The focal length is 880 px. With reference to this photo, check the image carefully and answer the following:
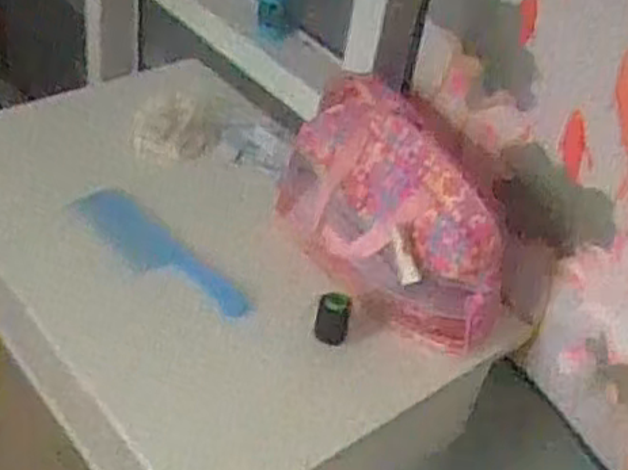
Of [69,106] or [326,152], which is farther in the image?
[69,106]

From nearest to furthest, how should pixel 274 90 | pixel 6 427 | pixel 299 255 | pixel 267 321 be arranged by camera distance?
pixel 267 321 → pixel 299 255 → pixel 274 90 → pixel 6 427

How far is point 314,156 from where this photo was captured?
0.84 metres

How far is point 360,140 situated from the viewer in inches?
31.59

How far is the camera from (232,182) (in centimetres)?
98.7

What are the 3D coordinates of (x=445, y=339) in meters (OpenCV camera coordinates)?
(0.119, 0.095, 0.802)

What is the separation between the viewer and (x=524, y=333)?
82.9cm

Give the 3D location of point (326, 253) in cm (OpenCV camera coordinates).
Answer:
(1.2, 1.9, 85.7)

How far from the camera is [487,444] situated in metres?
1.24

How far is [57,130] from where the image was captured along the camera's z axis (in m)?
0.96

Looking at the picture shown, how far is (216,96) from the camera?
3.393ft

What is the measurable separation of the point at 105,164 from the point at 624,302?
55.9cm

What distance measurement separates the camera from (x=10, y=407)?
3.844ft

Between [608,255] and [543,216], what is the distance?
6.4 cm

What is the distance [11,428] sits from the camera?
1.18 m

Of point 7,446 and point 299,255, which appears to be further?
point 7,446

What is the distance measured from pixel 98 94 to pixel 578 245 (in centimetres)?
51.9

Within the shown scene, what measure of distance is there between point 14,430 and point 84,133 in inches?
18.38

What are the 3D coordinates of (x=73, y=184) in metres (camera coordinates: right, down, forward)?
(-0.276, -0.058, 0.994)

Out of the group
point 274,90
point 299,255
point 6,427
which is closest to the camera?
point 299,255

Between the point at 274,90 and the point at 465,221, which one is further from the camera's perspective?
the point at 274,90

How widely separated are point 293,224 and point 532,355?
0.27 metres

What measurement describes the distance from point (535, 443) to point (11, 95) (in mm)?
1533
